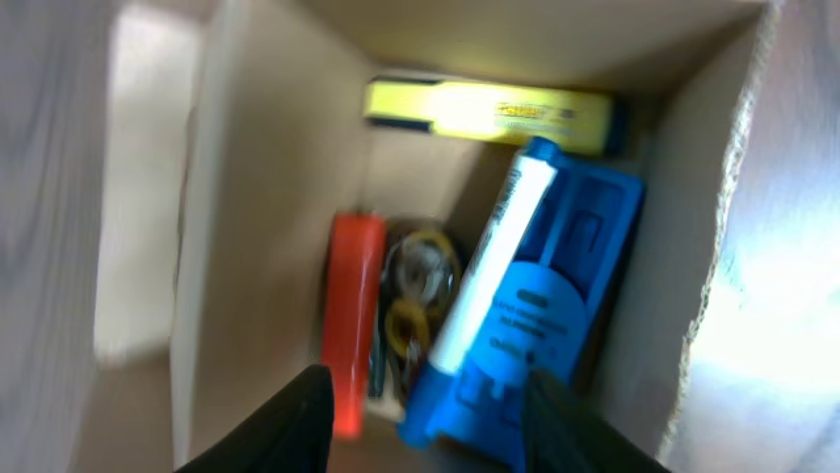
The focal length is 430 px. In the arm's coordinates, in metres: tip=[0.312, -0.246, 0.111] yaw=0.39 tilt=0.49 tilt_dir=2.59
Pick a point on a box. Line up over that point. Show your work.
Box: pixel (293, 162)
Going straight down, the gripper lands at: (477, 314)
Offset right in the picture ≈ -0.069 m
Offset up in the picture ≈ 0.058 m
Picture right, in the arm's axes = (cos(yaw), sin(yaw)) = (cos(0.39), sin(0.39)) = (0.925, 0.380)
Picture up, in the arm's axes = (-sin(yaw), cos(yaw)) = (-0.380, 0.925)
Move = offset right * picture right + offset up * picture up = -0.069 * (0.925, 0.380) + 0.058 * (-0.380, 0.925) = (-0.086, 0.027) m
New position = tip + move = (0.312, -0.246) + (-0.086, 0.027) = (0.226, -0.219) m
Distance to move = sqrt((-0.086)^2 + 0.027^2) = 0.090 m
Lined up already (within 0.02 m)? 0.090 >= 0.02, so no
